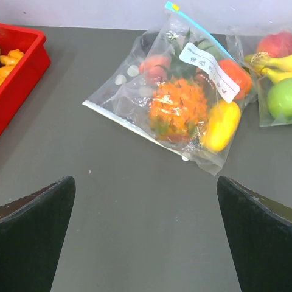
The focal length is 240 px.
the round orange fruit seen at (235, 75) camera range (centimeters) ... 41.3
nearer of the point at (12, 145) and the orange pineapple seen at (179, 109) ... orange pineapple seen at (179, 109)
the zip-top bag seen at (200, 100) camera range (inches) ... 14.7
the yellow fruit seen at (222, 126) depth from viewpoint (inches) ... 15.6
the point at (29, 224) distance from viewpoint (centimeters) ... 9.3
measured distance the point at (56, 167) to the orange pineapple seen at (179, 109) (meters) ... 0.266
